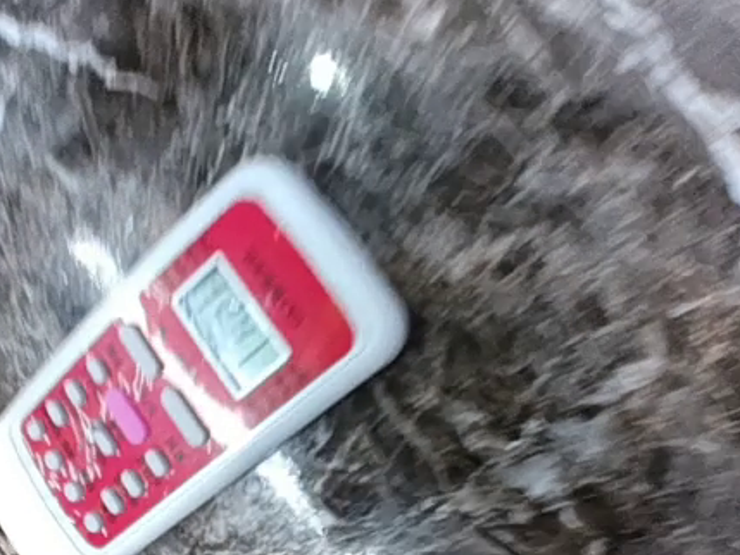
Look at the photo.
Input: Farther one, the spot at x=578, y=500 or the spot at x=195, y=56? Reply in plain English.
Output: The spot at x=195, y=56, by depth.
Input: the depth at the spot at x=387, y=57? Answer in mm. Reply in plain English.
Output: The spot at x=387, y=57 sits about 136 mm away.
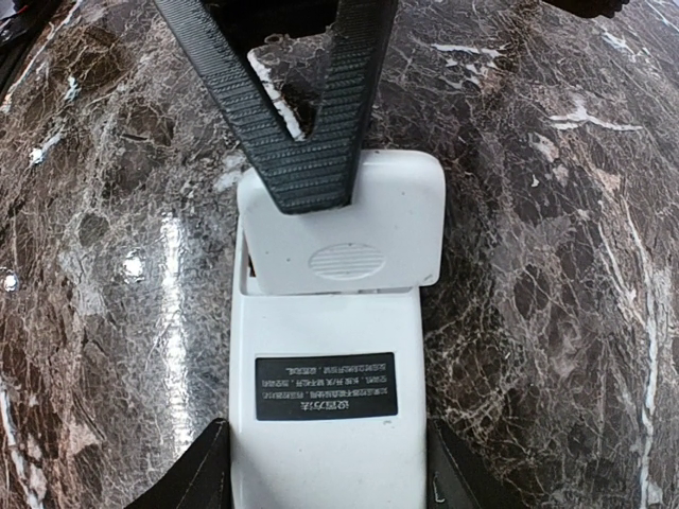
Input: Farther one, the spot at x=436, y=274 or the spot at x=620, y=186? Reply in plain English.
Output: The spot at x=620, y=186, by depth.
Input: the depth at the spot at x=300, y=322? Answer in mm. Reply in plain English.
Output: The spot at x=300, y=322 sits about 96 mm away.
